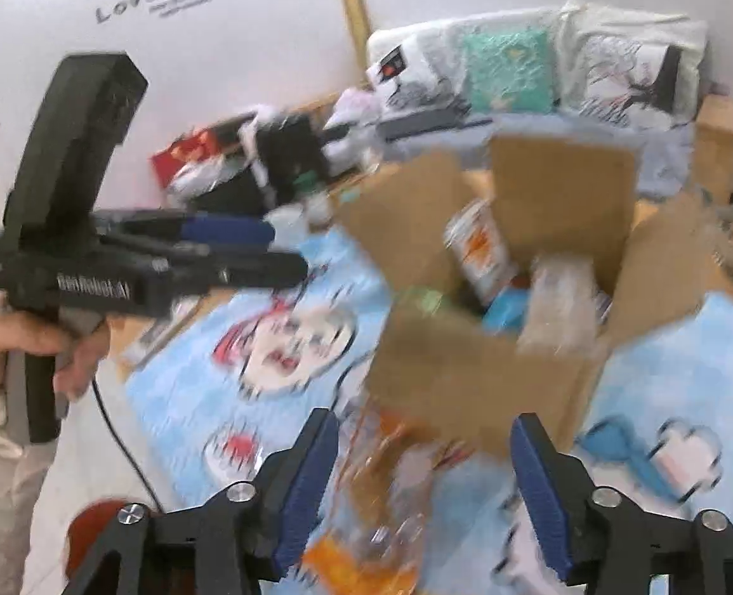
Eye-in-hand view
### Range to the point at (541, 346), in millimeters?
Approximately 197 millimeters.

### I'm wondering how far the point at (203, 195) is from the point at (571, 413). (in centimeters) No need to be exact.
Approximately 64 centimeters.

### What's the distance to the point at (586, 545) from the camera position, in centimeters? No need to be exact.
Approximately 5 centimeters.

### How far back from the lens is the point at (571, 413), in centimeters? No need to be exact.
Approximately 21 centimeters.

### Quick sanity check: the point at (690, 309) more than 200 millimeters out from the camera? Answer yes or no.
No.

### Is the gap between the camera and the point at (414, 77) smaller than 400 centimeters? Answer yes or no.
Yes.

